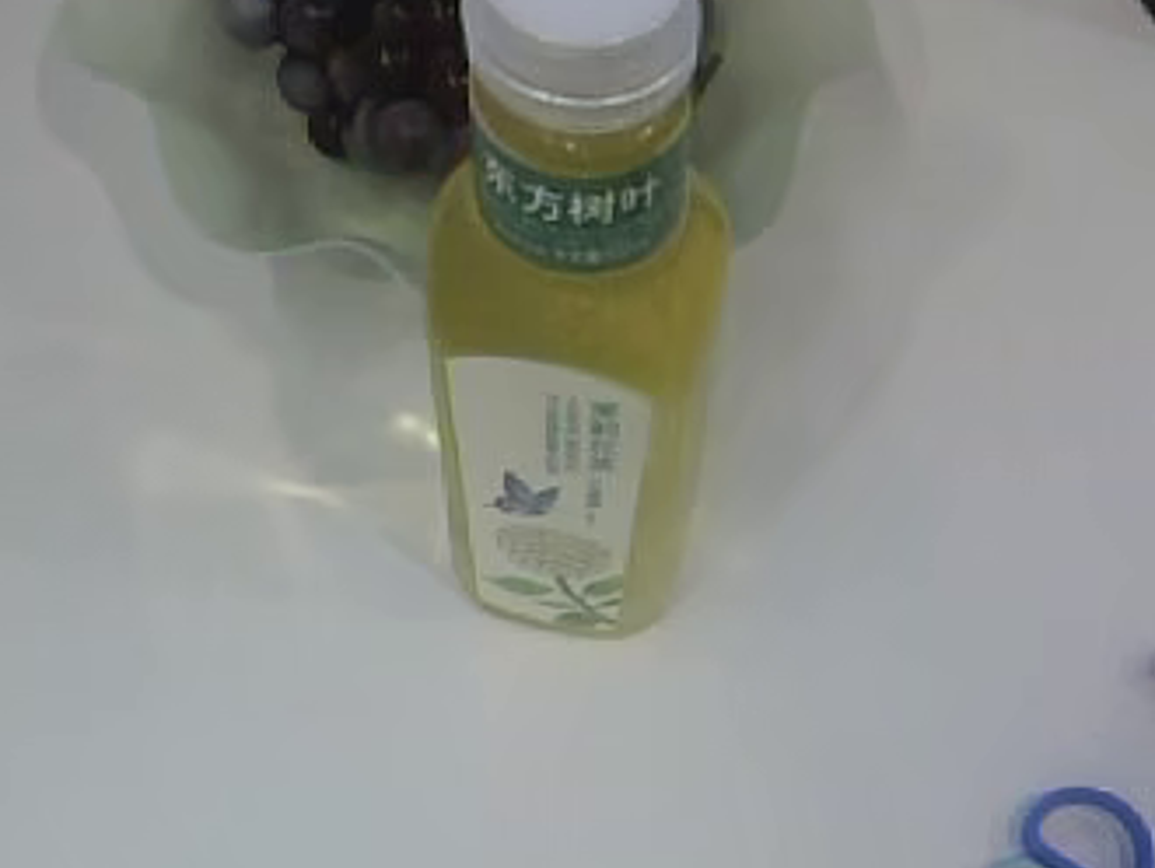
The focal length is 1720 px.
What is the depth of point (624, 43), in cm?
28.1
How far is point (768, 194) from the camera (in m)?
0.470
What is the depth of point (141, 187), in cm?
50.9
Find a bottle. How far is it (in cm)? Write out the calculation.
Position in the image: (579, 250)
Endpoints: (431, 239), (722, 278)
Apparent span = sqrt((722 - 431)^2 + (278 - 239)^2) = 294 px
True span: about 5.9 cm
Distance = focal length * true span / apparent span = 1720 * 5.9 / 294 = 34.5 cm
